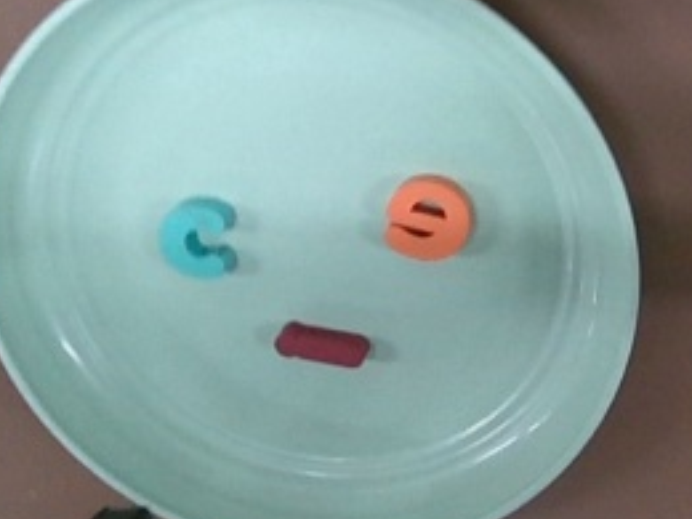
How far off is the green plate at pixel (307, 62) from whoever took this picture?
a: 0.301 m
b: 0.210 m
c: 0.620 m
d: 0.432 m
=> a
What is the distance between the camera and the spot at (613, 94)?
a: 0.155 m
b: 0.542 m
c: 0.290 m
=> c
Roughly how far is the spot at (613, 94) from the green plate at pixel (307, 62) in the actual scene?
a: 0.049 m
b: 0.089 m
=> b
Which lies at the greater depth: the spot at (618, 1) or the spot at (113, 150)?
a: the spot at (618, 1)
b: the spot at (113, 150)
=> b
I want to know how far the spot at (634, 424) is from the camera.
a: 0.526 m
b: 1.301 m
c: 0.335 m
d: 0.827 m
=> c
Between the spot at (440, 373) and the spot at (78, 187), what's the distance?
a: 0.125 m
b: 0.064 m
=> a
